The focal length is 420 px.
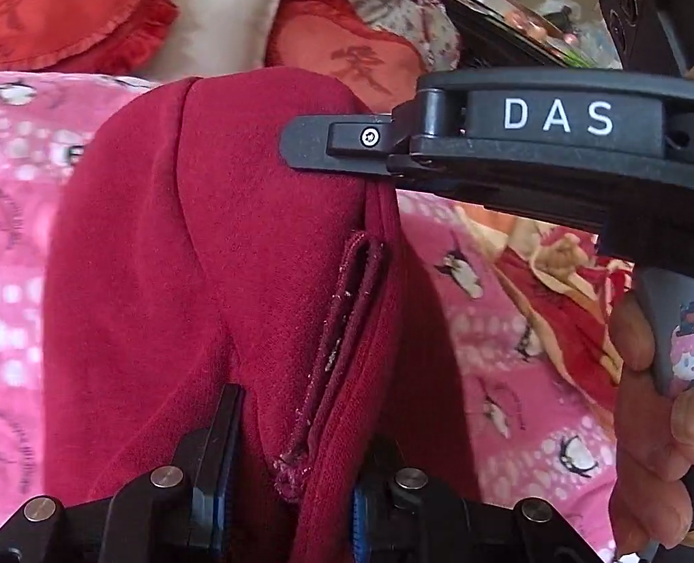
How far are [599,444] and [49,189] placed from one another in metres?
0.540

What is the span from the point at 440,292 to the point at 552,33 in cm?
124.2

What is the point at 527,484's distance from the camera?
0.998 feet

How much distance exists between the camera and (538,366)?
1.307ft

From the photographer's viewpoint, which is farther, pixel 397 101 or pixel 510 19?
pixel 510 19

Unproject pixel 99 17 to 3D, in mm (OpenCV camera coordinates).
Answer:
(-325, -378, 424)

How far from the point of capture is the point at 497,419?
33.0 cm

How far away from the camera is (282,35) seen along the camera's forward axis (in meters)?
0.720

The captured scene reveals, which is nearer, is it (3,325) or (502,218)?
(3,325)

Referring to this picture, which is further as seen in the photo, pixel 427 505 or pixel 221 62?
pixel 221 62

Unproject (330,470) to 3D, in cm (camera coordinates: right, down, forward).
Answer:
(-0.2, 3.8, 7.9)

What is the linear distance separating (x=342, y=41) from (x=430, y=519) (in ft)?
2.898

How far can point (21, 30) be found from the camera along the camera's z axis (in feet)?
1.224

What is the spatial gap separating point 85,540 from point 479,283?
36.1 centimetres

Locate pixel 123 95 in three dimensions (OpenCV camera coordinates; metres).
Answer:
(-0.190, -0.168, 0.306)

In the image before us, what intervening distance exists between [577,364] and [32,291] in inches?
18.96

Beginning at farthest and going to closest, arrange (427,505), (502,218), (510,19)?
1. (510,19)
2. (502,218)
3. (427,505)

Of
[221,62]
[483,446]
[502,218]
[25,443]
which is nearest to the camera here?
[25,443]

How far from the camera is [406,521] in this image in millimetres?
68

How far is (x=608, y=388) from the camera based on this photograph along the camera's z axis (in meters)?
0.381

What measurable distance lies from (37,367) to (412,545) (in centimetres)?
20.8

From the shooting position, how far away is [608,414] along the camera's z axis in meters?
0.377

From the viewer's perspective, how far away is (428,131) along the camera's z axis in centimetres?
7.5
